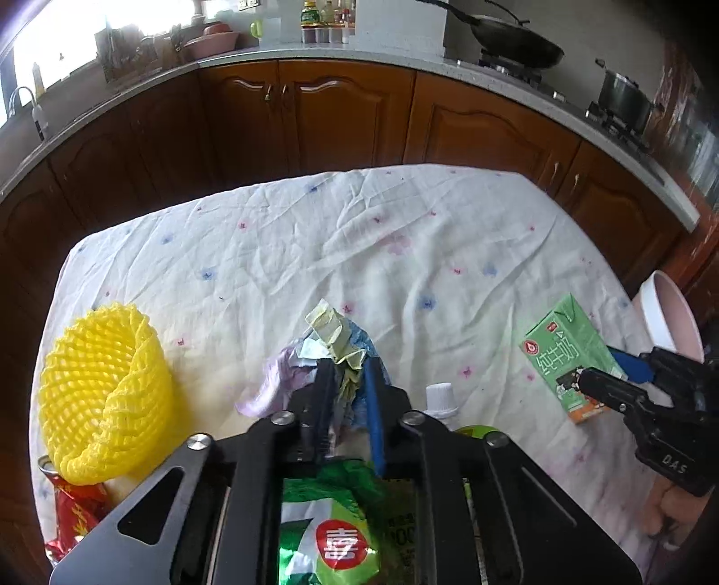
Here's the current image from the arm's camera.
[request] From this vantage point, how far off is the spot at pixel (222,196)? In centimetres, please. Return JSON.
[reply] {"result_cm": 26.2}
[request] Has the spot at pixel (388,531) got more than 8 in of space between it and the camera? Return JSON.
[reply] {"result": false}
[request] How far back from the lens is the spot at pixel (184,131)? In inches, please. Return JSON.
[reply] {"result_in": 33.6}
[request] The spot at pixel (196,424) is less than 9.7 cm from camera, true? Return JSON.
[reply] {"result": false}
